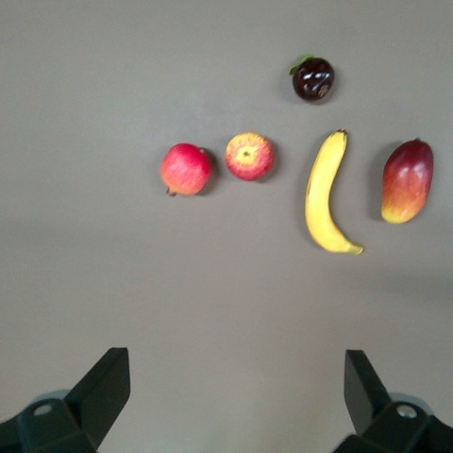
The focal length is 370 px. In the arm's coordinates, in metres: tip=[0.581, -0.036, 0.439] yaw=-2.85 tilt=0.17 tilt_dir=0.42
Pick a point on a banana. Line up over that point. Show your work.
Banana: pixel (326, 193)
Where the gripper would land: (298, 238)
Offset right in the picture ≈ 0.044 m
Offset up in the picture ≈ 0.071 m
Picture right, in the arm's axes = (cos(yaw), sin(yaw)) = (cos(-2.85), sin(-2.85)) = (-0.958, -0.287)
Picture up, in the arm's axes = (-sin(yaw), cos(yaw)) = (0.287, -0.958)
Move = offset right × picture right + offset up × picture up = 0.044 × (-0.958, -0.287) + 0.071 × (0.287, -0.958) = (-0.022, -0.081) m
Goal = tip + move = (0.581, -0.036) + (-0.022, -0.081) = (0.559, -0.117) m
Distance to move = √((-0.022)² + (-0.081)²) = 0.084 m
Lined up to begin with (within 0.02 m)? 0.084 ≥ 0.02, so no
